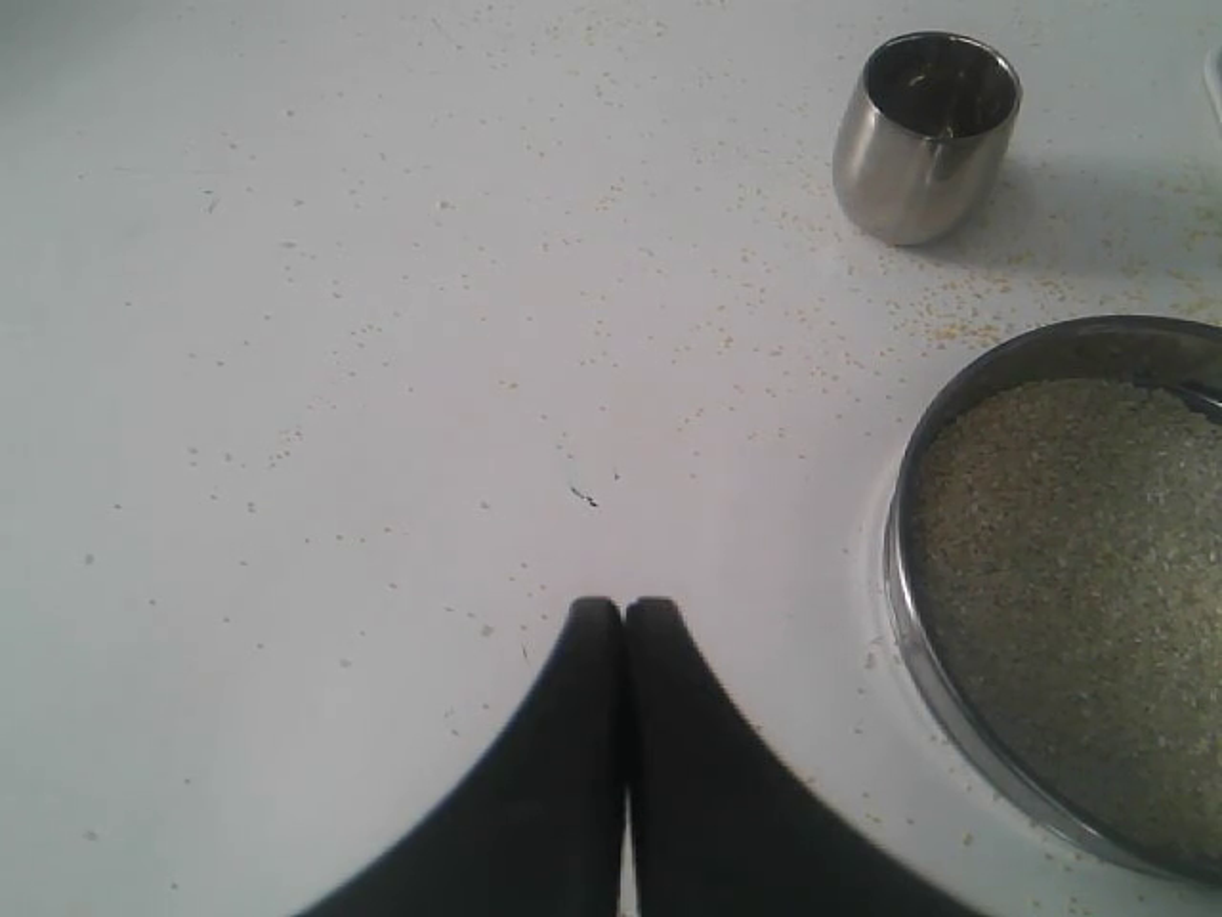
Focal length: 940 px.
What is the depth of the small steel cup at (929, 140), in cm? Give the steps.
Actual size ~ 7.0 cm
Opposite edges: (846, 110), (999, 165)
Size in the image = sqrt((999 - 846)**2 + (165 - 110)**2) = 163 px
Distance from the camera = focal length * actual size / size in the image = 940 * 7.0 / 163 = 40.4 cm
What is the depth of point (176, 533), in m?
0.398
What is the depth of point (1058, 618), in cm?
36.3
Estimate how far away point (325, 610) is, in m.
0.379
